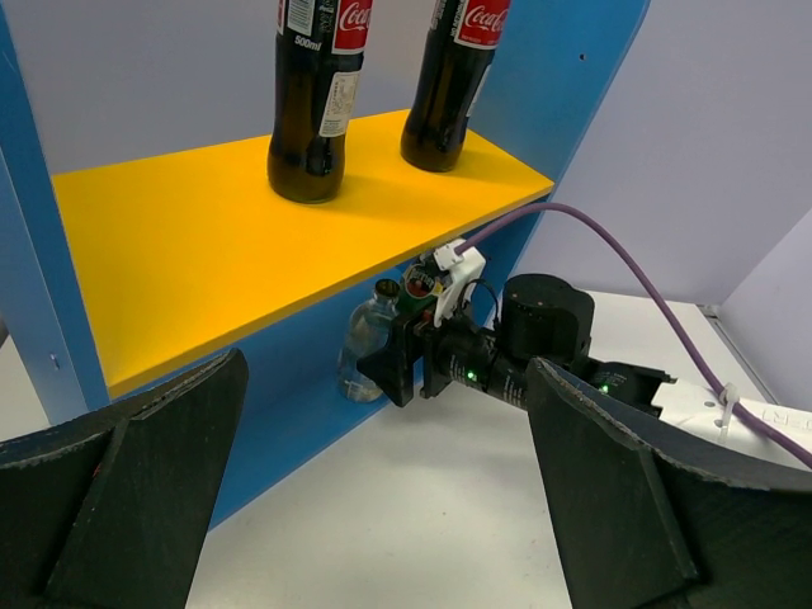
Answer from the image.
Looking at this frame, should the TCP go left to align with the soda bottle at pixel 466,26?
Answer: no
Along the gripper's pointing direction, would the soda bottle at pixel 466,26 lie beyond a 60 centimetres advance?
Answer: no
